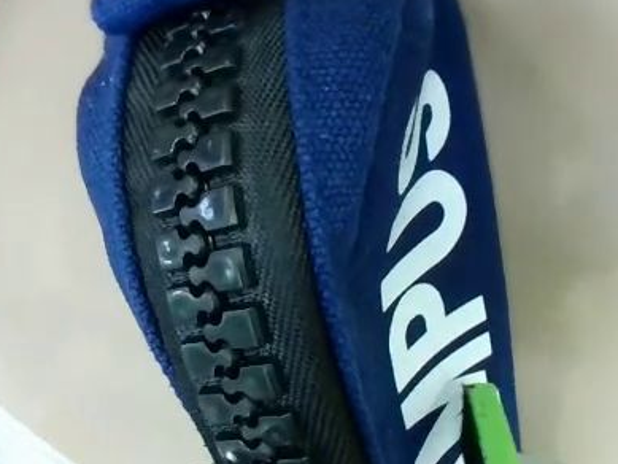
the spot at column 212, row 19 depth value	8.4 cm
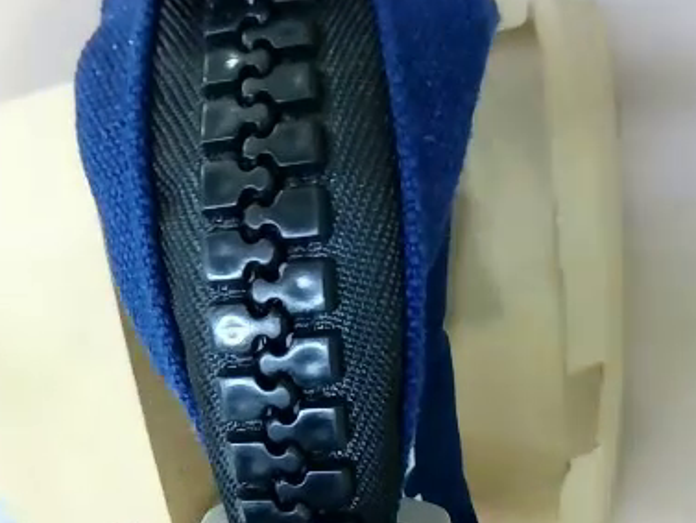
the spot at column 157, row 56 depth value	7.1 cm
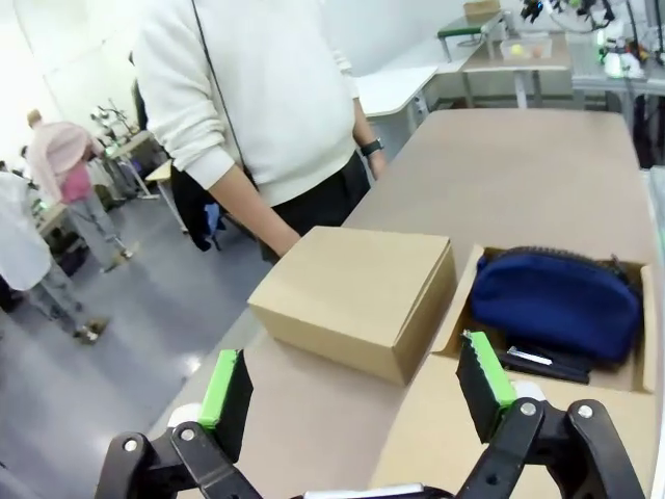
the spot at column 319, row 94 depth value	72.9 cm
